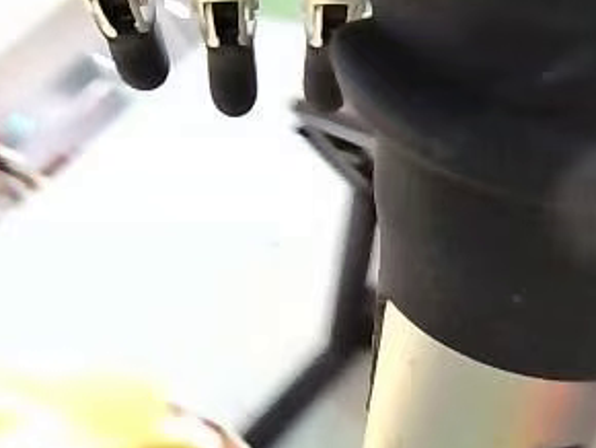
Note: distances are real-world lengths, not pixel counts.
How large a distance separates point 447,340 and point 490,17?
4.4cm

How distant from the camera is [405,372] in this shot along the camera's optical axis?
9.3 centimetres

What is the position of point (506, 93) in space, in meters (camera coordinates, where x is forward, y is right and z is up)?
(0.060, 0.020, 0.012)

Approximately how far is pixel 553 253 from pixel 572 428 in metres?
0.04

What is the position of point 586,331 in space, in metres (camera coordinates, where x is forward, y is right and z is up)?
(0.076, 0.036, -0.013)

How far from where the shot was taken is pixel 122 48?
0.563ft

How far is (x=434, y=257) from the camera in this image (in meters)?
0.08

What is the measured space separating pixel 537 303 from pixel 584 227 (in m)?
0.01

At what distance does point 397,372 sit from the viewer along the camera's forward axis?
3.76 inches

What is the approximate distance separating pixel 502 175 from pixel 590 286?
2.0 centimetres

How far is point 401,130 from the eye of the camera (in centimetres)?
6.6

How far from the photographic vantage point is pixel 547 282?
7.2 centimetres

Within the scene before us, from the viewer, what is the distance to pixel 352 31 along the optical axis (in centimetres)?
7.0

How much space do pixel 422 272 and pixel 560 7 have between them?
37mm

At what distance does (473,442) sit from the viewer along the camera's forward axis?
9.4 centimetres

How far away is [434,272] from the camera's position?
0.256 feet

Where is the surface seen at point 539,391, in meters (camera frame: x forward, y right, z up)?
(0.083, 0.033, -0.023)
